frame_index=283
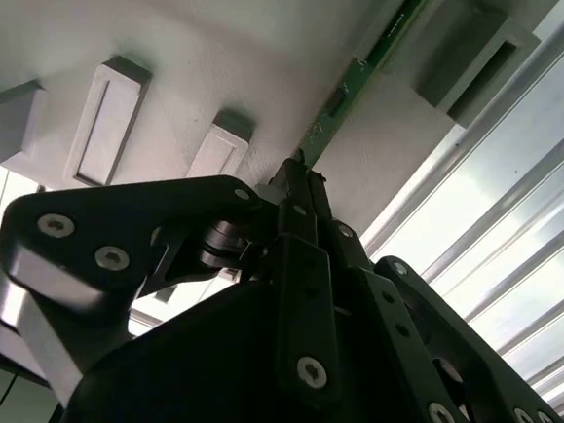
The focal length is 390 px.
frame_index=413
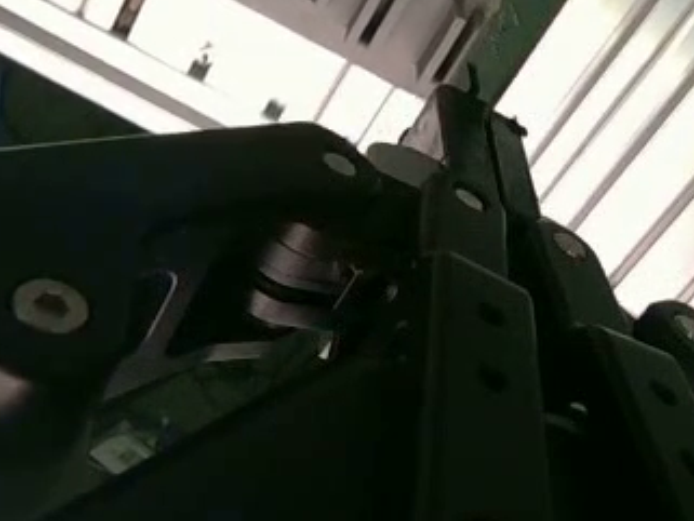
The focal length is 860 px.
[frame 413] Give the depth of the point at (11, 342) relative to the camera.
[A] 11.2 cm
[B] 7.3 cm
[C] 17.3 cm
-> B
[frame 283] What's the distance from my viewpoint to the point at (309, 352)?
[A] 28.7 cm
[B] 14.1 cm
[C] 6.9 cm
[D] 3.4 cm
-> C
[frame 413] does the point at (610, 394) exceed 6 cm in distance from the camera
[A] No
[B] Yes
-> B
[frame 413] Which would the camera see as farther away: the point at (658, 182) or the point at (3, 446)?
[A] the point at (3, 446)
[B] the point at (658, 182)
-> B
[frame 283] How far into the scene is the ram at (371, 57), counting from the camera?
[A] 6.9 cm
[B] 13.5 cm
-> B
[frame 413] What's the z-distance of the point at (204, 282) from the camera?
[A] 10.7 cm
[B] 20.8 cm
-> A
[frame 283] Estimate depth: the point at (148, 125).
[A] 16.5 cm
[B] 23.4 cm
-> A
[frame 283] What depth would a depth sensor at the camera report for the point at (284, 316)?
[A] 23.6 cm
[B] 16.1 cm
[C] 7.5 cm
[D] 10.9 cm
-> C
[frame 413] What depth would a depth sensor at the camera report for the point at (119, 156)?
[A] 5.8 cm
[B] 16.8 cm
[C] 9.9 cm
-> C
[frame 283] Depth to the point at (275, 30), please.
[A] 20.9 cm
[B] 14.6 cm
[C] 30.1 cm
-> B
